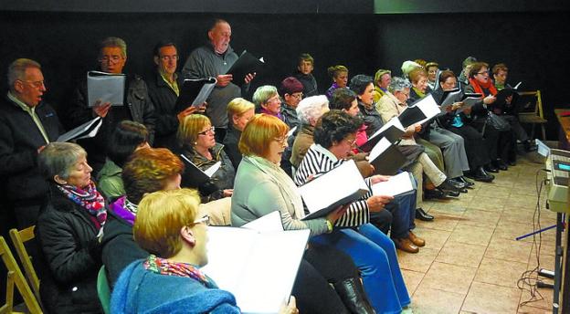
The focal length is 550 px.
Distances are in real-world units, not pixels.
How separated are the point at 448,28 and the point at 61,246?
753 cm

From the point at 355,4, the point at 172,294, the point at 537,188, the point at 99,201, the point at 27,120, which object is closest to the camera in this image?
the point at 172,294

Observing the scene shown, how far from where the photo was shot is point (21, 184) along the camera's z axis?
10.1 ft

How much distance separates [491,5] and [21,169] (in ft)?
24.0

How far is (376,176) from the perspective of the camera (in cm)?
340

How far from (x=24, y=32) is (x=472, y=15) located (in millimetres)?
6942

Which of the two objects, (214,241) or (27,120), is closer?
(214,241)

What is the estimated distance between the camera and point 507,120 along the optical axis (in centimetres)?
721

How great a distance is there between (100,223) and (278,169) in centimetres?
89

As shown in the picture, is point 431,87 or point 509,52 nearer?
point 431,87

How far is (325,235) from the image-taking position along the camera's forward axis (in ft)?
10.00

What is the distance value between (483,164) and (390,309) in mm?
3867

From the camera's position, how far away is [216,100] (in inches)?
174

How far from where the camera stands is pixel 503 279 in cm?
376

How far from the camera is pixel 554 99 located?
830cm

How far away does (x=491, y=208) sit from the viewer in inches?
209

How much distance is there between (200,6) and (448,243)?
298 centimetres

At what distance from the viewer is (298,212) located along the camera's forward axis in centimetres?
274

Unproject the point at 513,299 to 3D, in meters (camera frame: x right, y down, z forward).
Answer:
(1.45, 0.91, 3.46)

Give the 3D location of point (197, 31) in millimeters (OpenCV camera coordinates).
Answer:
(-792, -1140, 4957)

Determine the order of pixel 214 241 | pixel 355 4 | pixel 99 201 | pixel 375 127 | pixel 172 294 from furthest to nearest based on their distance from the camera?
1. pixel 355 4
2. pixel 375 127
3. pixel 99 201
4. pixel 214 241
5. pixel 172 294

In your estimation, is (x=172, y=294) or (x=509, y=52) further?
(x=509, y=52)

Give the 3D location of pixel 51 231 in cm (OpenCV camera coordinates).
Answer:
(-100, 32, 234)
